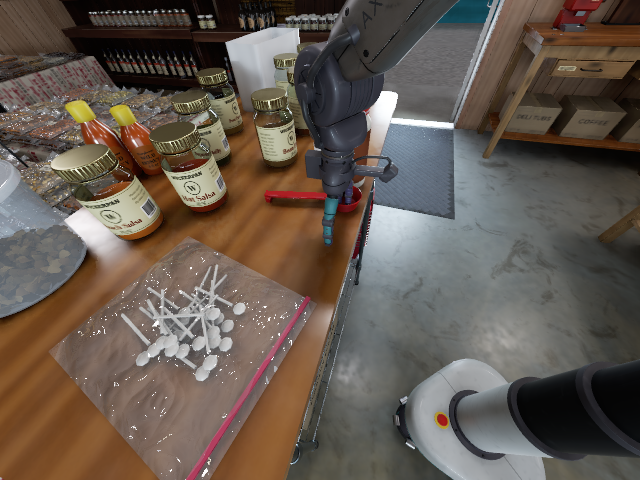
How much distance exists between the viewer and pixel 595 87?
210.4cm

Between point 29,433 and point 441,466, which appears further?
point 441,466

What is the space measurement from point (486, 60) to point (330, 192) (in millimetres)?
2939

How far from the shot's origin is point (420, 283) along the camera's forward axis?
143.4 centimetres

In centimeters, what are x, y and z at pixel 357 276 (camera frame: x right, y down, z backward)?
(22.0, 21.4, -137.5)

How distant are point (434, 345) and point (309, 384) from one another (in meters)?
1.213

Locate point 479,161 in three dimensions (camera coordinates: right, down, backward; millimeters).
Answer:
(1527, -751, -2241)

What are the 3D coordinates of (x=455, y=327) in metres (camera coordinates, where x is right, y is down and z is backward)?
(0.727, 0.469, -1.256)

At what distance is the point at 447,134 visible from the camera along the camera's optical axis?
2.587 meters

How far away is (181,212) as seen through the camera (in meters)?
0.397

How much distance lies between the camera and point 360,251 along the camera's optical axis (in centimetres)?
119.2

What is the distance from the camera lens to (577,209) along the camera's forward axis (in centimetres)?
177.9

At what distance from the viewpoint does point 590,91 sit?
6.995 ft

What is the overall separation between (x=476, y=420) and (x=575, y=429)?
1.060 feet

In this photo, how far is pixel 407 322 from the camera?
1285 mm

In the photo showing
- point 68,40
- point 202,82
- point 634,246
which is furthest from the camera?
point 68,40

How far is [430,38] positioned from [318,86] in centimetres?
769.5

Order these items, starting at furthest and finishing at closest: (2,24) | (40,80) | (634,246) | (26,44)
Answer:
(26,44) → (2,24) → (40,80) → (634,246)

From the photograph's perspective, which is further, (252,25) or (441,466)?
(252,25)

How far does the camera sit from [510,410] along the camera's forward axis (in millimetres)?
552

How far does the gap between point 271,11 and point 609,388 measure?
10.423ft

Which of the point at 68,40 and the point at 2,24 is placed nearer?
the point at 2,24

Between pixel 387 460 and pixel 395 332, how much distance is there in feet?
1.698
